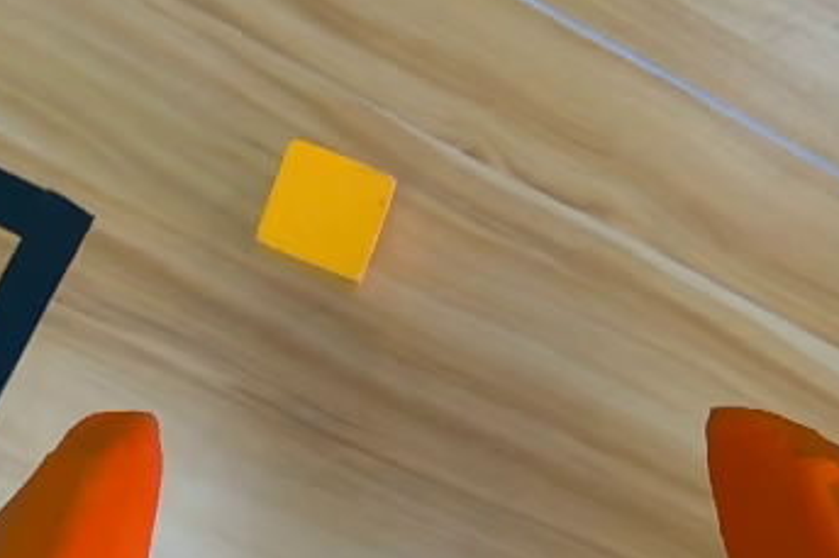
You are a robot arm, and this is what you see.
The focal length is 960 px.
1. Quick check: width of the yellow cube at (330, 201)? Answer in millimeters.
That'd be about 39mm.
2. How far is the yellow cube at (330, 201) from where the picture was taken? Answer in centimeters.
32.6cm or so.
